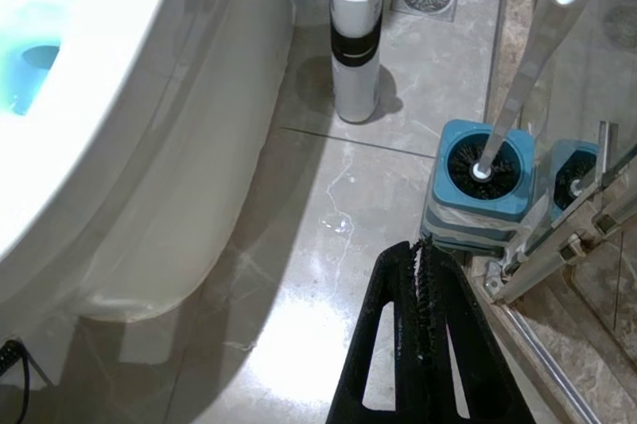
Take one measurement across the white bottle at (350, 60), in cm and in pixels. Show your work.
Physical span ≈ 5.7 cm
Endpoints: (332, 60), (378, 60)
Apparent span = 378 − 332 = 46 px
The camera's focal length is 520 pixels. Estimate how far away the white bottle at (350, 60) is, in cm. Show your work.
Distance = focal length × physical span / apparent span = 520 × 5.7 / 46 = 64.4 cm
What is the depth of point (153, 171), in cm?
41.6
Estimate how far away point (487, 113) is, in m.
0.737
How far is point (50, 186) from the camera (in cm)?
27.7
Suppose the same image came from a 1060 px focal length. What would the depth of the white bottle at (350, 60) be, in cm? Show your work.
Distance = focal length × physical span / apparent span = 1060 × 5.7 / 46 = 131.3 cm
